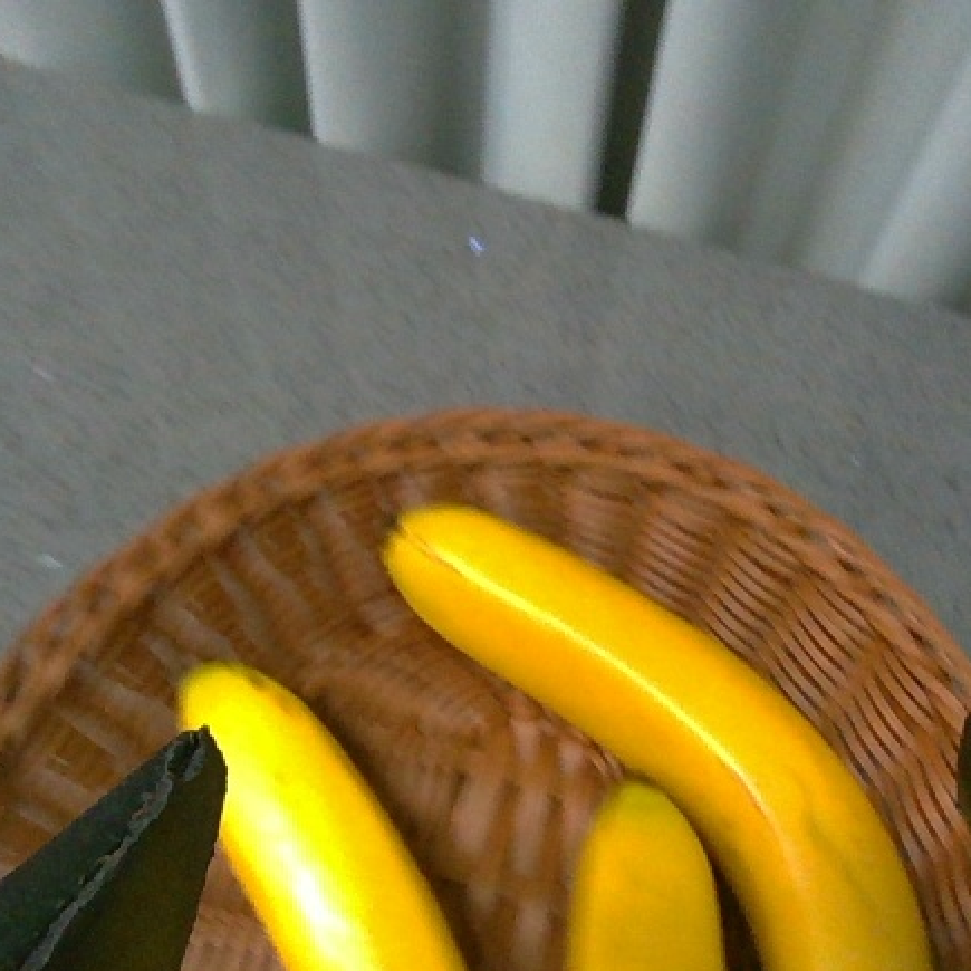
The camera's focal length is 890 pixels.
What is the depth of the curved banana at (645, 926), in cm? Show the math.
Physical size ≈ 3.5 cm
Edge pixels: (568, 926), (719, 926)
Apparent size = 719 - 568 = 151 px
Distance = focal length × physical size / apparent size = 890 × 3.5 / 151 = 20.6 cm
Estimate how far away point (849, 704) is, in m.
0.24
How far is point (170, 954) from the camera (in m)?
0.09
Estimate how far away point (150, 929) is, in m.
0.08
